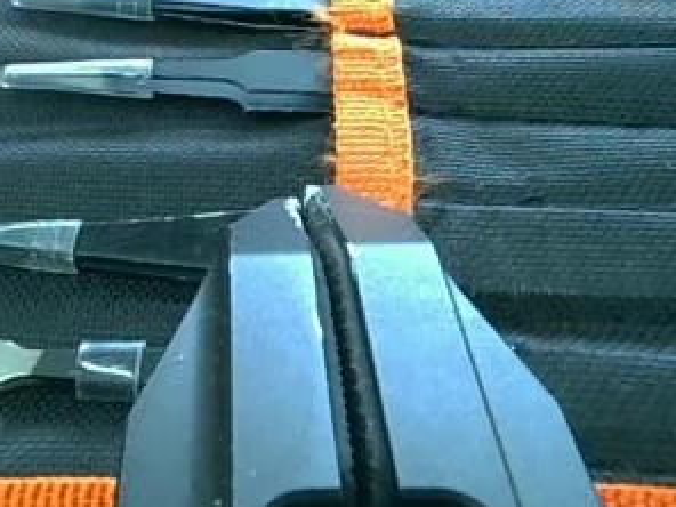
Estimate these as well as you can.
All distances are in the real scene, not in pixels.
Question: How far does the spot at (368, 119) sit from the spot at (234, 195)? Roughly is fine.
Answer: 2 cm

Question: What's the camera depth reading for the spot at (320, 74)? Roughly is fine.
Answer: 14 cm

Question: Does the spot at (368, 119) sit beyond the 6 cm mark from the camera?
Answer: Yes

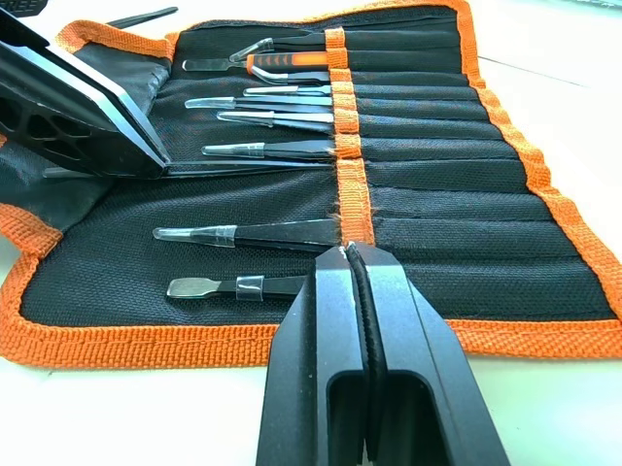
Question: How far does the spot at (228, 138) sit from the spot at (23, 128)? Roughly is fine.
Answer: 7 cm

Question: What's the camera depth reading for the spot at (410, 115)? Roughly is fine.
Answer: 17 cm

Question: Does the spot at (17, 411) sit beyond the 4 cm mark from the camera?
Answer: Yes

